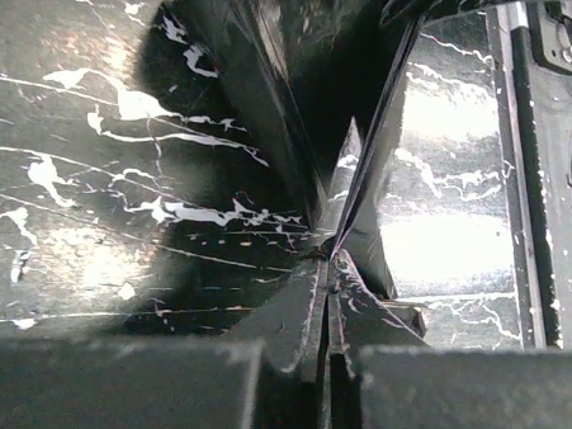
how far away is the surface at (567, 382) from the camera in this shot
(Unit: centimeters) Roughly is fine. Depth: 3 cm.
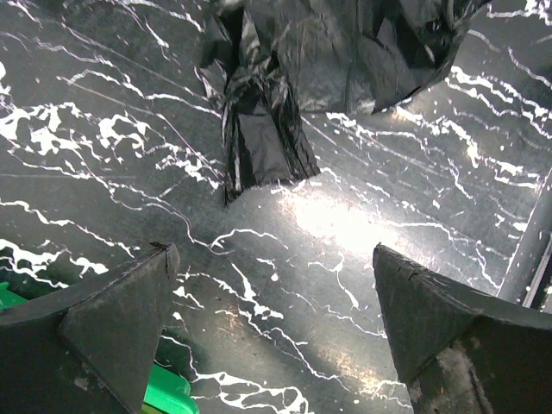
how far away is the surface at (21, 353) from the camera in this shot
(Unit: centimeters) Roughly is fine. Depth: 6 cm.
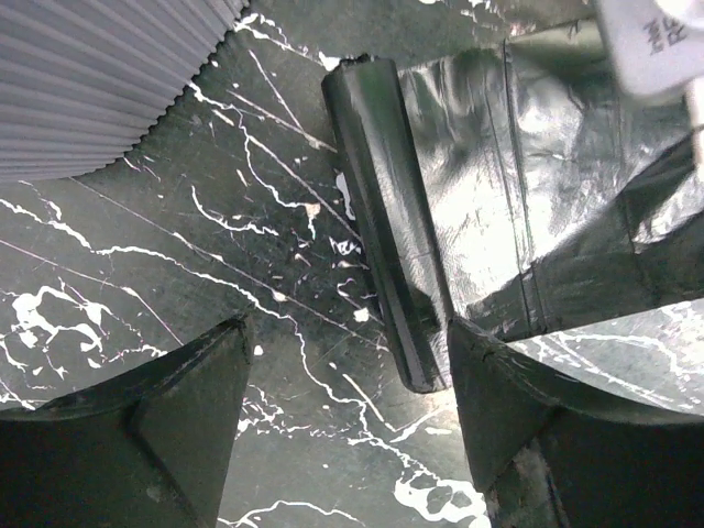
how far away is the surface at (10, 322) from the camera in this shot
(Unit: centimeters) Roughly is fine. Depth: 19 cm.
